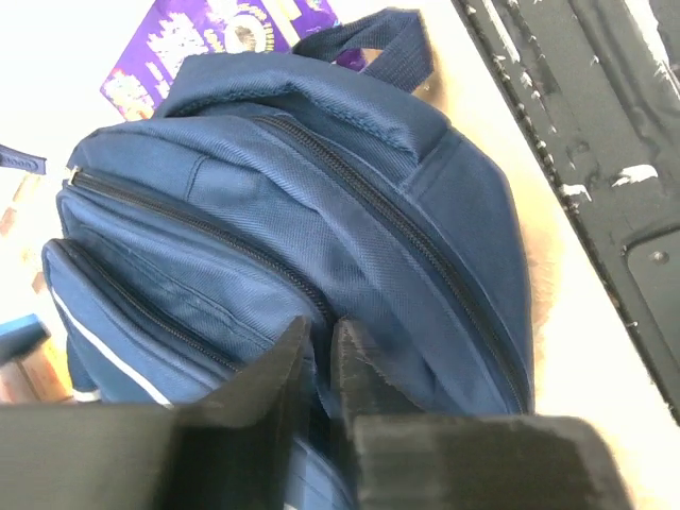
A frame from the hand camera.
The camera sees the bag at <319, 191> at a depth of 15.4 centimeters.
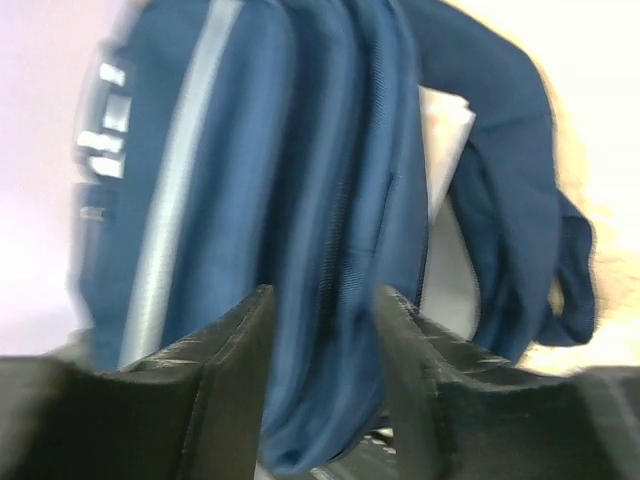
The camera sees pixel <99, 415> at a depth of 3.8 centimeters.
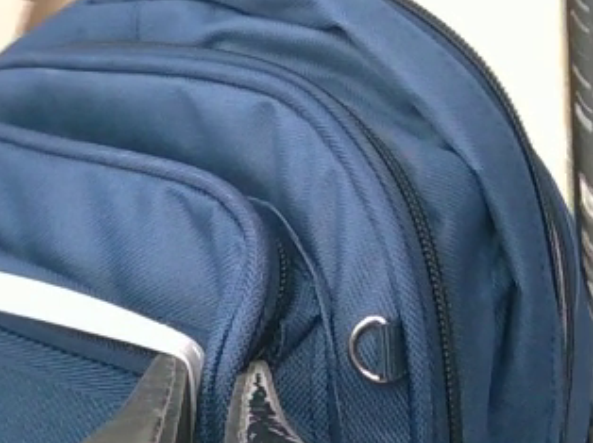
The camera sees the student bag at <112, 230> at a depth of 17.8 centimeters.
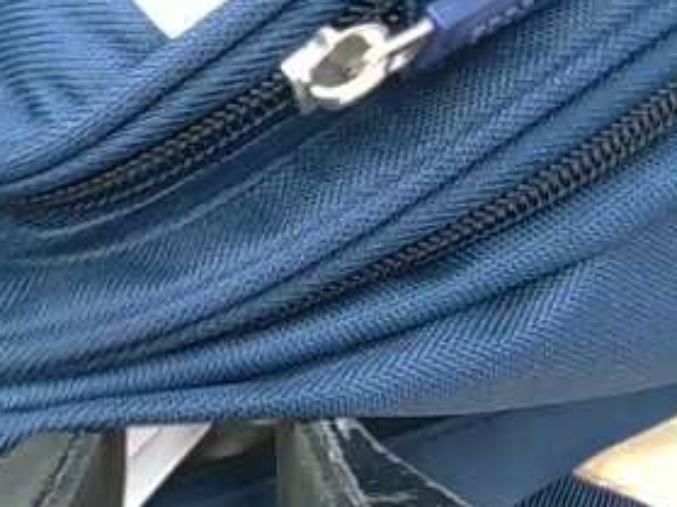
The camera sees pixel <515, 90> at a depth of 11.5 centimeters.
